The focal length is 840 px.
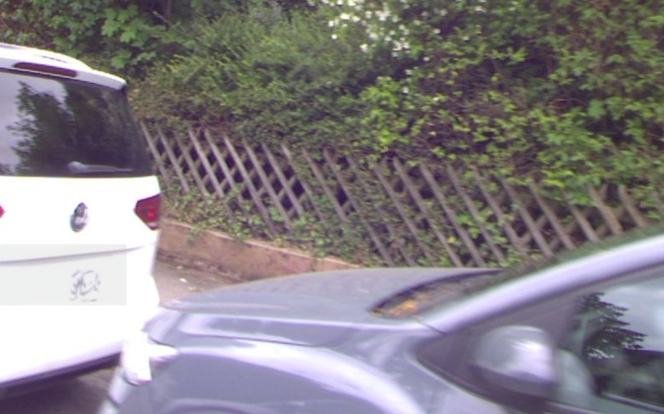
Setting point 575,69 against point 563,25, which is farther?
point 575,69

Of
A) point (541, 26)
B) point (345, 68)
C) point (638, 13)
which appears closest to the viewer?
point (638, 13)

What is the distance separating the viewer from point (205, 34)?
679 cm

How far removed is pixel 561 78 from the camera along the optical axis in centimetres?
525

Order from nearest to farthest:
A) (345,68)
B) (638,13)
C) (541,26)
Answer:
(638,13)
(541,26)
(345,68)

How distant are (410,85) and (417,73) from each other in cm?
25

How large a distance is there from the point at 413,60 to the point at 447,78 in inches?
10.7

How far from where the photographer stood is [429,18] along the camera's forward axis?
575cm

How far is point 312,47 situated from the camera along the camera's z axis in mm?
6854

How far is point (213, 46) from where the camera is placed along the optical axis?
6.68 meters

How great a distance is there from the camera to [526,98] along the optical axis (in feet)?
18.1

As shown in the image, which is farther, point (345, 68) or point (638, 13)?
point (345, 68)

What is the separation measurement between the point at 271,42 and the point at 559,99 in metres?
2.27

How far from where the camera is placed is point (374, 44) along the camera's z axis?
20.8ft

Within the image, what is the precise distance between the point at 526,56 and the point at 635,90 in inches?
28.1

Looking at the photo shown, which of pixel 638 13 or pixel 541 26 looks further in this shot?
pixel 541 26

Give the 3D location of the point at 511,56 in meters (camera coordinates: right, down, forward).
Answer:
(1.36, -1.10, 6.30)

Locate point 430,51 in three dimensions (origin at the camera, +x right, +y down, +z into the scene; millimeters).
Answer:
(684, -1051, 5799)

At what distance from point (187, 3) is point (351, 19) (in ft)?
5.56

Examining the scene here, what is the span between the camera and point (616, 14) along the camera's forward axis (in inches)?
203

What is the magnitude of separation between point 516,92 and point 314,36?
2.52 m

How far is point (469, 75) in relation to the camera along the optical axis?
5.76 meters

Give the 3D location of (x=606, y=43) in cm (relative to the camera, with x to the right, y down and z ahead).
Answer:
(169, -98, 513)
